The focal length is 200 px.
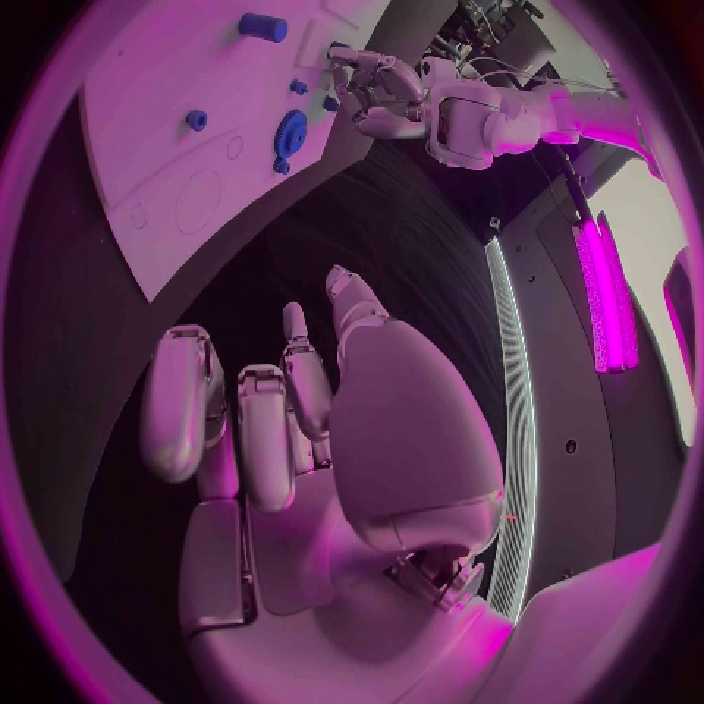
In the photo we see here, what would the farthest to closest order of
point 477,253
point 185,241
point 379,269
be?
point 477,253, point 379,269, point 185,241

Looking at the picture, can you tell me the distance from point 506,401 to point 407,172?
2.015 m

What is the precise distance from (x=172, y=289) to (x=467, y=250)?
2.336 metres

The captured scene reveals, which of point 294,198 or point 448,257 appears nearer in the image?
point 294,198

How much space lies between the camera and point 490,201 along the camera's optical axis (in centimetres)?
197.7

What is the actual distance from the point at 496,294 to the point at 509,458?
4.830 ft

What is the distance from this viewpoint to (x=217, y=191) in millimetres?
168

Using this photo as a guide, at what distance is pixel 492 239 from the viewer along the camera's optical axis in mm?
2218

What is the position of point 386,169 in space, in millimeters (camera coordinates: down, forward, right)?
(-1339, 1491, 370)

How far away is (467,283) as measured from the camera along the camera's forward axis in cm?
143.4

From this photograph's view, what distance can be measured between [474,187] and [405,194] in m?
1.469

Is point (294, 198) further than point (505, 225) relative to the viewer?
No

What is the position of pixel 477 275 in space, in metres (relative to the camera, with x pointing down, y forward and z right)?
(-0.622, 1.674, 1.322)

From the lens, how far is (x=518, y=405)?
1.063 meters

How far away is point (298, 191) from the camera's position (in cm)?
37.5

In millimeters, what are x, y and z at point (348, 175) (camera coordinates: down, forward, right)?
(-946, 1119, 15)

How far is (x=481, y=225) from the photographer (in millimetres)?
2170

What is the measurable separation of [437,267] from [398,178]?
895 millimetres

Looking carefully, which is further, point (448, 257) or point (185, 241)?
point (448, 257)

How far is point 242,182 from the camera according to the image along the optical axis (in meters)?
0.198

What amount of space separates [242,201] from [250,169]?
41mm

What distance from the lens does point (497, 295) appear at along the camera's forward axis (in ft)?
5.652

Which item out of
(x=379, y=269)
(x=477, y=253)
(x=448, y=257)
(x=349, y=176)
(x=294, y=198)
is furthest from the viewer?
(x=477, y=253)
